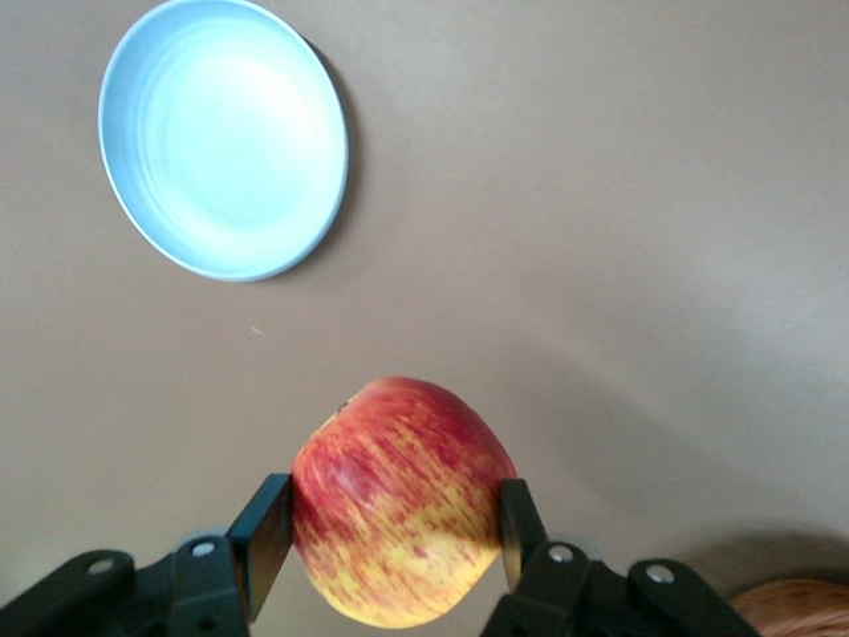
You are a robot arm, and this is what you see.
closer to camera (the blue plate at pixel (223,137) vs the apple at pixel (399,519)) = The apple
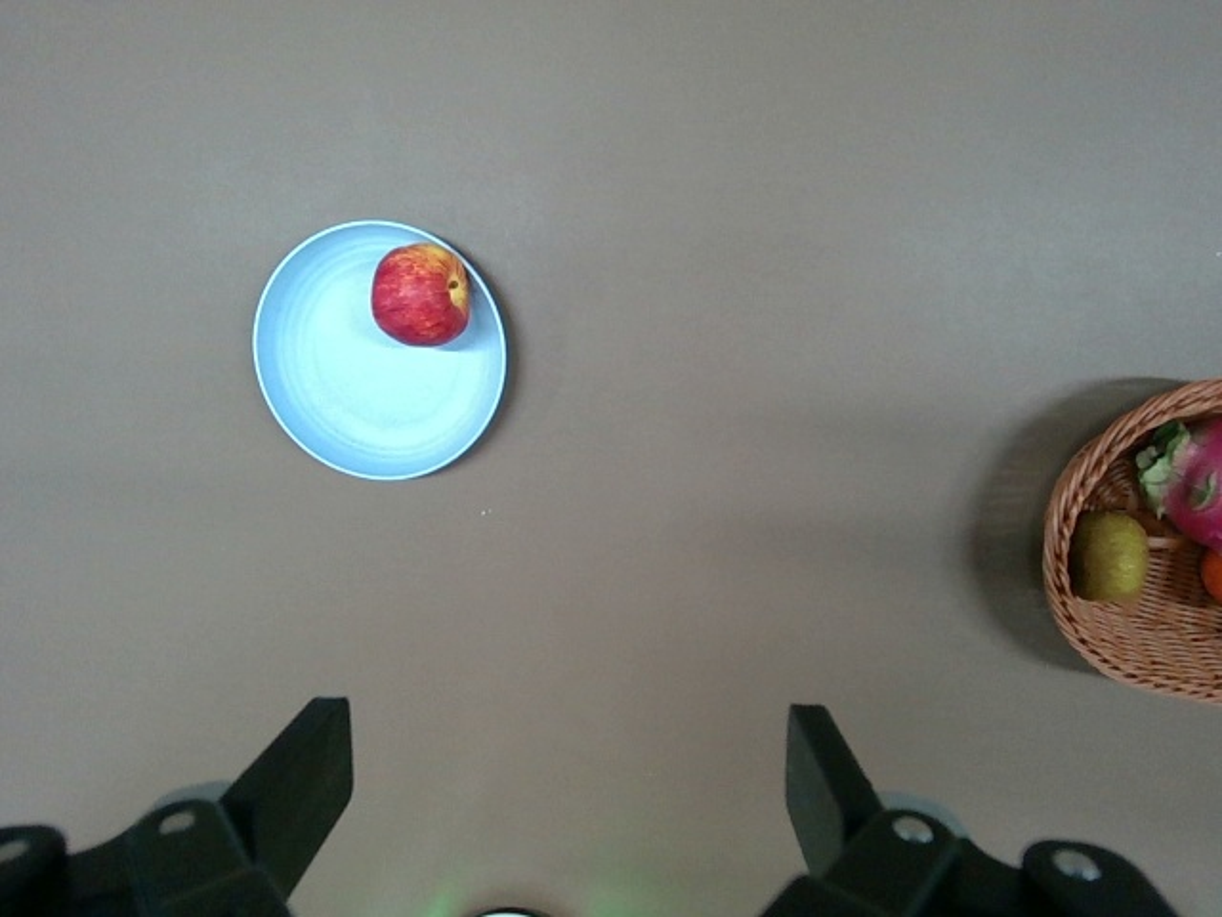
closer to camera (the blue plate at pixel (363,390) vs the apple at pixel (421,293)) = The apple
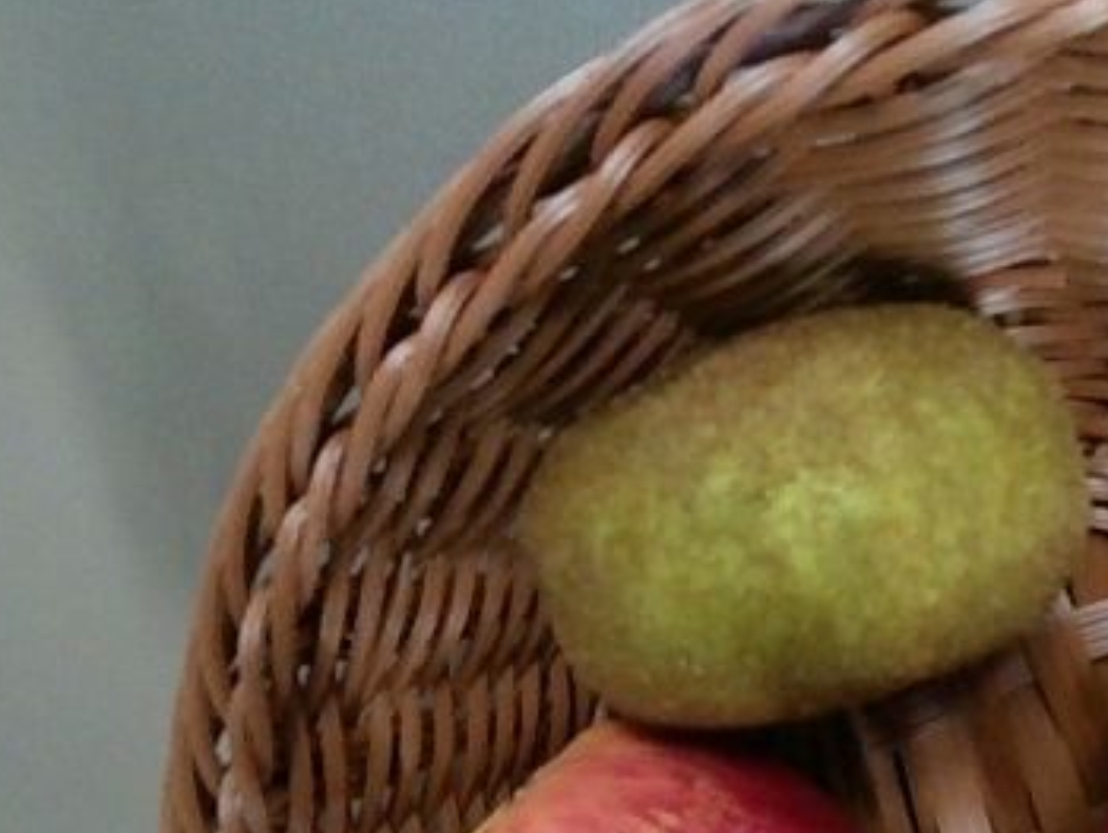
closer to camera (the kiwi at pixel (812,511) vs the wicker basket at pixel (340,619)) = The kiwi
